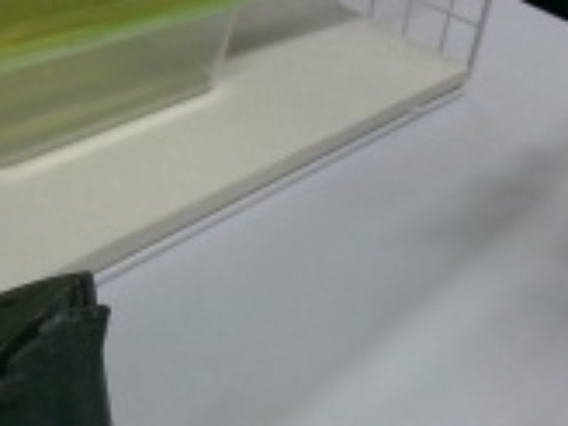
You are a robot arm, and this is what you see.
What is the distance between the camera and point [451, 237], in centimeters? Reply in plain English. The depth of point [451, 237] is 31.8 cm.
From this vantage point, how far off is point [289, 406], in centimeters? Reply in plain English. The depth of point [289, 406] is 23.4 cm.
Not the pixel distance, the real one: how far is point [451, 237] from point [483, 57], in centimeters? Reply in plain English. Point [483, 57] lies at a distance from point [451, 237] of about 20.5 cm.
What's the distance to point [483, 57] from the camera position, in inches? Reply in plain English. Looking through the camera, point [483, 57] is about 18.9 in away.
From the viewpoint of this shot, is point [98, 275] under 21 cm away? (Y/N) N
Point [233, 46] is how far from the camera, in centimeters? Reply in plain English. From the lens, point [233, 46] is about 40.3 cm away.
